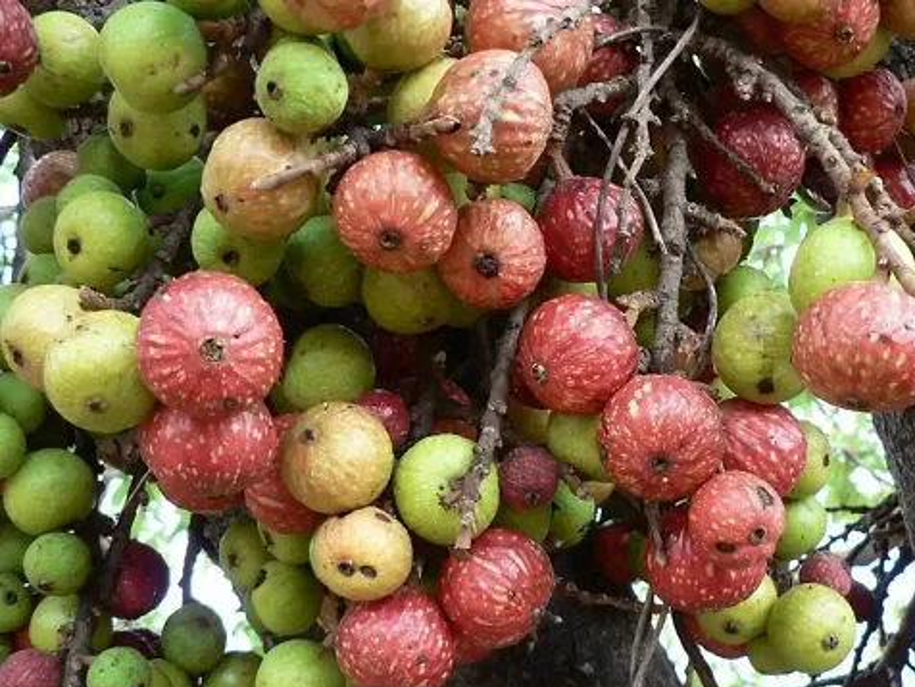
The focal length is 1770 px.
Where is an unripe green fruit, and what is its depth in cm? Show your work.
Location: (435, 485)
Edge pixels: (431, 435), (450, 543)
Apparent span = sqrt((450 - 431)^2 + (543 - 435)^2) = 110 px
Physical span: about 3.2 cm
Distance from the camera = focal length * physical span / apparent span = 1770 * 3.2 / 110 = 51.5 cm
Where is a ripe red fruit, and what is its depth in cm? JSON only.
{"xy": [865, 347], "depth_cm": 47.1}
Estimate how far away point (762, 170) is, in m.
0.564
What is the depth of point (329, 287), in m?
0.552
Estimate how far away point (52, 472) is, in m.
0.603
